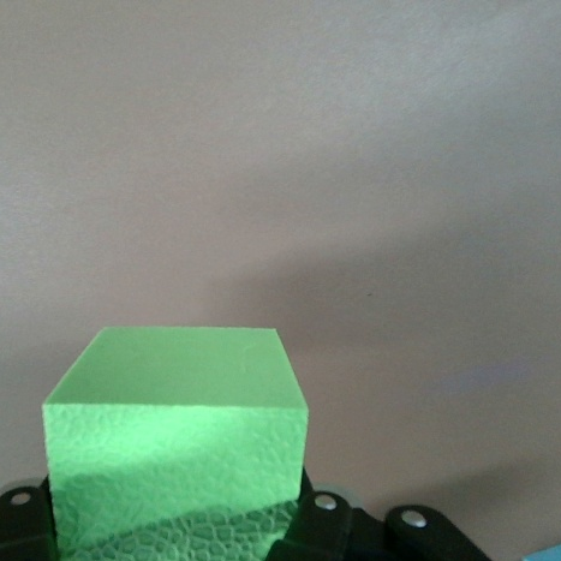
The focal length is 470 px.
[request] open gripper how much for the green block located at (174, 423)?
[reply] 6 centimeters
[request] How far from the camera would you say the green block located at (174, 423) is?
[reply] 11 centimeters
